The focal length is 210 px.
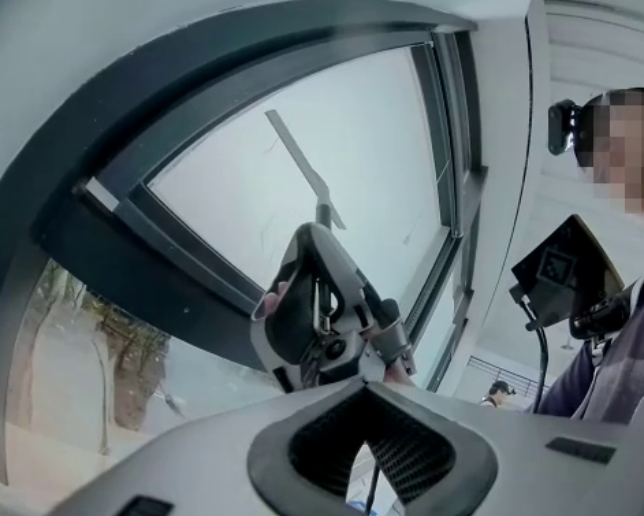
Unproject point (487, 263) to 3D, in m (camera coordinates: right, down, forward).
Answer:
(1.708, 0.021, 1.728)

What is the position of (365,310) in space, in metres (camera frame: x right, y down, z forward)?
(0.038, 0.046, 0.176)

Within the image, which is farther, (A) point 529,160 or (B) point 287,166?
(A) point 529,160

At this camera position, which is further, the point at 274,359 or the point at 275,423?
the point at 274,359

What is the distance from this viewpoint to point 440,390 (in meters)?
2.27

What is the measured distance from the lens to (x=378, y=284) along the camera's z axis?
612mm

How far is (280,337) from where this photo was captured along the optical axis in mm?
148

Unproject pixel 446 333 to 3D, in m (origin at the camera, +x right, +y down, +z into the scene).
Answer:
(1.373, 0.835, 1.932)

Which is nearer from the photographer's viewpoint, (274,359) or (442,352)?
(274,359)

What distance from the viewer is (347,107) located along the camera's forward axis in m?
0.38

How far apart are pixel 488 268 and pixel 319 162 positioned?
89.69 inches

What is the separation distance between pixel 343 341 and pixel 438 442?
9.9cm

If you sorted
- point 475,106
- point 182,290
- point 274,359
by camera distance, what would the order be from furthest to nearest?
1. point 475,106
2. point 182,290
3. point 274,359

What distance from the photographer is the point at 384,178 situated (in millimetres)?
517

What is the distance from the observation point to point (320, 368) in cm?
13.4

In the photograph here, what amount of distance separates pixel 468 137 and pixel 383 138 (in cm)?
106.0

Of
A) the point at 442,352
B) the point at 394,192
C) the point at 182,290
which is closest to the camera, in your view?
the point at 182,290

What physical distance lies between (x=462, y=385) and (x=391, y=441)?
3948 millimetres

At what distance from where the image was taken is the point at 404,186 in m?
0.59

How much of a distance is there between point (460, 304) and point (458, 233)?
1.78 meters

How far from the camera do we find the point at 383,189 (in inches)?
20.63

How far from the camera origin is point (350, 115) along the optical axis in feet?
1.28

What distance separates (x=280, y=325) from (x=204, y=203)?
20.3 centimetres
